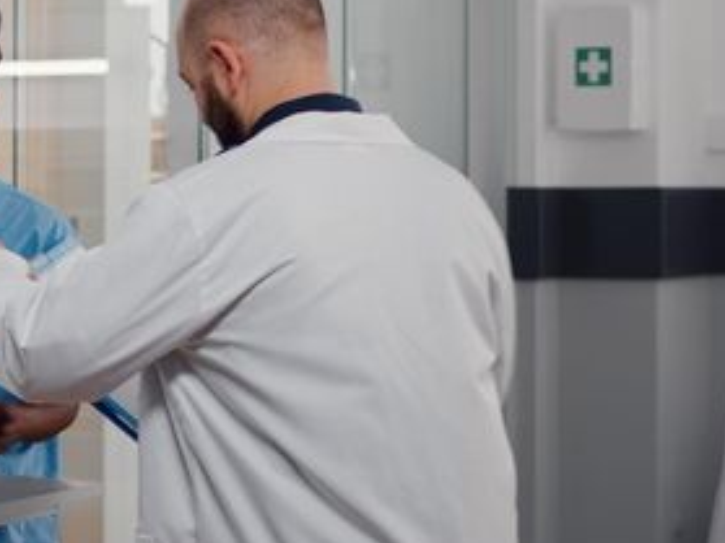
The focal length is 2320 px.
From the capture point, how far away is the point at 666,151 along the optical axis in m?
6.89

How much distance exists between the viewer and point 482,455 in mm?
3004

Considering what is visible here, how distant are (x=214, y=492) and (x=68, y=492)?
40cm

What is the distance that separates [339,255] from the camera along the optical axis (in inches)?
113

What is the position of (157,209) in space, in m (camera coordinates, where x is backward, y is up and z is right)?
(-2.85, 0.08, -0.25)

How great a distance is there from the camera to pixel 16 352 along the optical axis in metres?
2.86

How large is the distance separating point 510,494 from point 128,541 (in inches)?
88.6

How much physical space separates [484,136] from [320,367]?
410cm

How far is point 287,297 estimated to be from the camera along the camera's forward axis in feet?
9.38

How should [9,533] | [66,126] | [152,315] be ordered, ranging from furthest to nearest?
[66,126] → [9,533] → [152,315]

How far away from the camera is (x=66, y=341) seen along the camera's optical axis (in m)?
2.83

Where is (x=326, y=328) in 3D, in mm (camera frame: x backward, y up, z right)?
(-2864, -70, -45)

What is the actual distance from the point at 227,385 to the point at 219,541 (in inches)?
7.7

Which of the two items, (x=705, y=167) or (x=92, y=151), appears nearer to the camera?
(x=92, y=151)

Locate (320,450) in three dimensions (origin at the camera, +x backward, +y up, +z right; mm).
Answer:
(-2882, -222, -52)

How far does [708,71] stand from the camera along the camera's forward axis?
285 inches

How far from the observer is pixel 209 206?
9.33 feet

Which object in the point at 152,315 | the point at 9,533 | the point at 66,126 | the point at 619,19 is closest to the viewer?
the point at 152,315

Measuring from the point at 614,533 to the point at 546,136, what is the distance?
47.0 inches

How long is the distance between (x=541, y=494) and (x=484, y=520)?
12.9ft

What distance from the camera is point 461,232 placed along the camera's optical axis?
3.00 m

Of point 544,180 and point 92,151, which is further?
point 544,180

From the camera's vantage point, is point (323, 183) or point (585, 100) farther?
point (585, 100)
